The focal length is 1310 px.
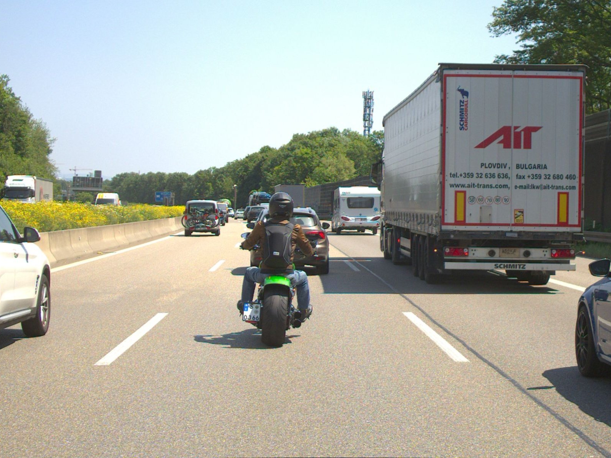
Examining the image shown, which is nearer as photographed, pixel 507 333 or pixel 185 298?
pixel 507 333

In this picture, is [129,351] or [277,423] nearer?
[277,423]

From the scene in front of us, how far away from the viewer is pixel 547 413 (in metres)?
9.80

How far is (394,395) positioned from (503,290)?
13.8 m

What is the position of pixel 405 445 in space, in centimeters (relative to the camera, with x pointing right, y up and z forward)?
(63, -137, 830)

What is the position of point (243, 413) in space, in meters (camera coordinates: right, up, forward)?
(-0.45, -1.35, 9.62)

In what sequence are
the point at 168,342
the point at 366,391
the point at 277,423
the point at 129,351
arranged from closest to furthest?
the point at 277,423 → the point at 366,391 → the point at 129,351 → the point at 168,342

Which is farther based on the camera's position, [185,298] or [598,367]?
[185,298]

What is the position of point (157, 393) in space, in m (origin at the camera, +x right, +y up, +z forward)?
(-1.21, -1.34, 10.72)

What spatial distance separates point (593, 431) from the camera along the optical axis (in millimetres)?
8958

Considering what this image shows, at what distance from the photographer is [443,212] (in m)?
24.2

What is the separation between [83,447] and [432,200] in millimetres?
18540

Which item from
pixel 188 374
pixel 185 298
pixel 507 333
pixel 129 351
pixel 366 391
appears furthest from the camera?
pixel 185 298

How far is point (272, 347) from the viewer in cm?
1332

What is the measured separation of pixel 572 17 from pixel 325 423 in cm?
6774

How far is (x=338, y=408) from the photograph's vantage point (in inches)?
391

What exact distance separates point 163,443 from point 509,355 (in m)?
5.96

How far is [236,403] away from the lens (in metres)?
10.2

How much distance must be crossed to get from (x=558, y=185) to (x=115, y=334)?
9915mm

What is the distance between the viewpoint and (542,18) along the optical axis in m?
76.3

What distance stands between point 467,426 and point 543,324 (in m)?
8.21

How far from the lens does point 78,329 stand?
1595 centimetres

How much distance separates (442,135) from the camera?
24.9 meters
